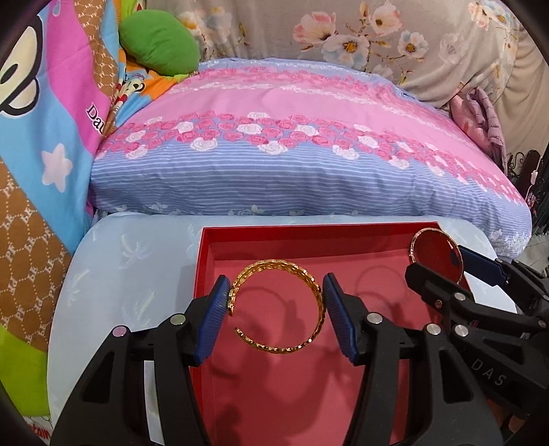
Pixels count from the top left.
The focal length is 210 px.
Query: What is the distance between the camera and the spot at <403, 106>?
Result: 22.7 inches.
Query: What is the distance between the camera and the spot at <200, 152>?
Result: 9.7 inches.
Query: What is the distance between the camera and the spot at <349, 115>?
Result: 15.2 inches.
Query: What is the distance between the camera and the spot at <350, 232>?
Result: 7.2 inches.
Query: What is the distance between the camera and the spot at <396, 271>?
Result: 7.8 inches.
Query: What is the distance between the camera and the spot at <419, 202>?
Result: 10.8 inches.
